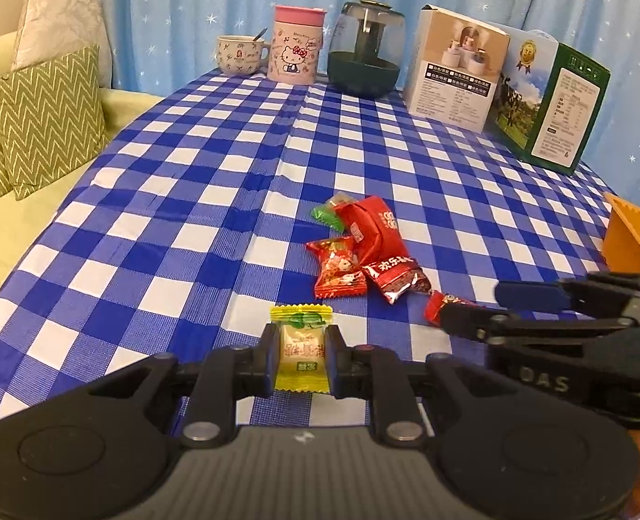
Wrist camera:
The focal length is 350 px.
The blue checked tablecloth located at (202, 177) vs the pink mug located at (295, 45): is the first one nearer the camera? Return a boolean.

True

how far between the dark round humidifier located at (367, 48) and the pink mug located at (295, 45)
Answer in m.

Close to 0.118 meters.

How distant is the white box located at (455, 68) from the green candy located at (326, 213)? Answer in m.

About 0.377 meters.

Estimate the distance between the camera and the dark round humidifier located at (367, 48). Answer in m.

About 0.494 meters from the camera.

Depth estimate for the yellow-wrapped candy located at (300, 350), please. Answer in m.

It's about 0.141 meters away.

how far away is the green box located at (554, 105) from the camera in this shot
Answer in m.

Maybe 0.384 meters.

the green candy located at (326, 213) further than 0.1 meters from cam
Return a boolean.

True

